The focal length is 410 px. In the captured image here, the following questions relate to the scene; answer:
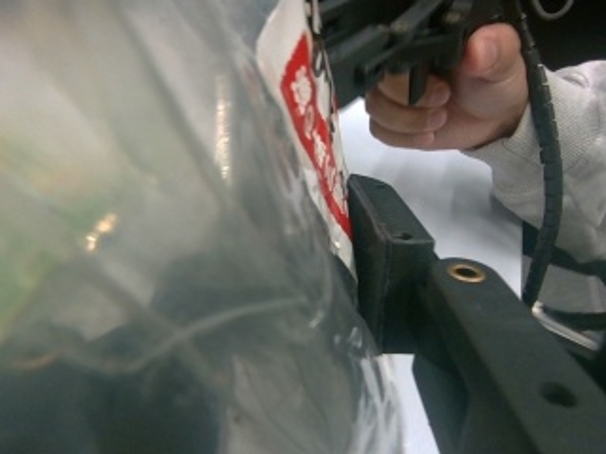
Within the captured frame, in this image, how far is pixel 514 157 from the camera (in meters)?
0.29

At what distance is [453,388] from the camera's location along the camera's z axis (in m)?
0.07

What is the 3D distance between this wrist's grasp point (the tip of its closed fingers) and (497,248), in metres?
0.28

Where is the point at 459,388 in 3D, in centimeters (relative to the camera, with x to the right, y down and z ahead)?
(2.3, 2.4, 6.3)

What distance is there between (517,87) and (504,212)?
0.17 m

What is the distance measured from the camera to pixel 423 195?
370mm

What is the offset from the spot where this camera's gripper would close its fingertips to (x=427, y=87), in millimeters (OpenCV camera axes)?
(68, -72, 120)

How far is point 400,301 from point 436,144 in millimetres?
220

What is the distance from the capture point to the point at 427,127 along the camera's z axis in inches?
9.85

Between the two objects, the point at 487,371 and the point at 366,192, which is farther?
the point at 366,192

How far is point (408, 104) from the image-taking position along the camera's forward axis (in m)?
0.22

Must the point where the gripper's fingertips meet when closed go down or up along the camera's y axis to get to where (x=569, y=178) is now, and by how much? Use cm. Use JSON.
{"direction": "up", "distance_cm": 2.8}

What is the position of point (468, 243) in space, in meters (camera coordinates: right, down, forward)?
(0.131, 0.013, 0.333)

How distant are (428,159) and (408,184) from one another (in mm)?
70

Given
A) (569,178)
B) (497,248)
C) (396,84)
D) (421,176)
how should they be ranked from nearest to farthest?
(396,84) < (569,178) < (497,248) < (421,176)

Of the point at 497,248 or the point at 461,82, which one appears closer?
the point at 461,82

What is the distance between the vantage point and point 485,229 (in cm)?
35.4

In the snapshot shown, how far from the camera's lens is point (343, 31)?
0.22 metres

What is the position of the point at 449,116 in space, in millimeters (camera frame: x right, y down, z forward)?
(92, -69, 262)

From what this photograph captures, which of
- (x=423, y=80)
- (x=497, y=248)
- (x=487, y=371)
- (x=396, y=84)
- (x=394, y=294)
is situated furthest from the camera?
(x=497, y=248)

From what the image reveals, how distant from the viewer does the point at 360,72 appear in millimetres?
172

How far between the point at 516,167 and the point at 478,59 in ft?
0.39

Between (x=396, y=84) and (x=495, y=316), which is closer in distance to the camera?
(x=495, y=316)

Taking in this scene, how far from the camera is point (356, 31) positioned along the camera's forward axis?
0.22 meters

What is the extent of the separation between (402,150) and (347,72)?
282 mm

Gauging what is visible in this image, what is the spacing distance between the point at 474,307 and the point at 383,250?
0.02 m

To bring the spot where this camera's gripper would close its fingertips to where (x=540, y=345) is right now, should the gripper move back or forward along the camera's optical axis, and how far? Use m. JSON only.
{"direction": "back", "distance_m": 0.052}
